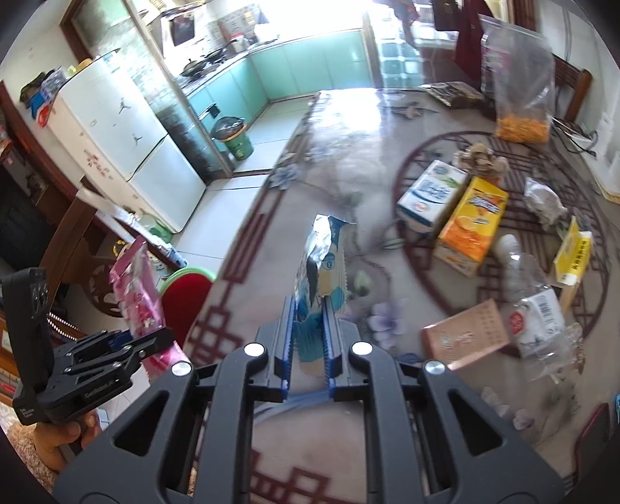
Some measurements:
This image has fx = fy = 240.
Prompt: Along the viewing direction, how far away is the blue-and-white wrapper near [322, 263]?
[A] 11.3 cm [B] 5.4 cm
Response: [A]

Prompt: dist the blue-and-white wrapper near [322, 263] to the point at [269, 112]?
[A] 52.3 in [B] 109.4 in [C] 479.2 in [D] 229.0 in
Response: [B]

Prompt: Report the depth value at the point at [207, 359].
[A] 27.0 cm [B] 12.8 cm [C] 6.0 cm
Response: [A]

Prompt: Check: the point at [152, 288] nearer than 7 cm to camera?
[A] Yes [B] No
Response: [B]

